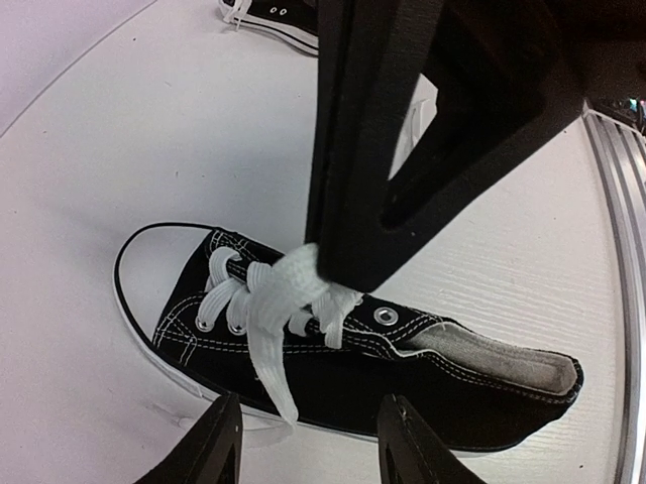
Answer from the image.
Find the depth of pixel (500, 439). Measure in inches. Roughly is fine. 5 inches
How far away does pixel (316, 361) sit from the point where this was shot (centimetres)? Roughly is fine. 15 centimetres
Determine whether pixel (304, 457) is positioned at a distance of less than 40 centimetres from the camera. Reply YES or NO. YES
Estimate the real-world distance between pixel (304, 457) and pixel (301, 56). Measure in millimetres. 370 millimetres
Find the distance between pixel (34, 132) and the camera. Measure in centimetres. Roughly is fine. 31 centimetres
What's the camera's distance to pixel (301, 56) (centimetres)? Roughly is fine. 35 centimetres
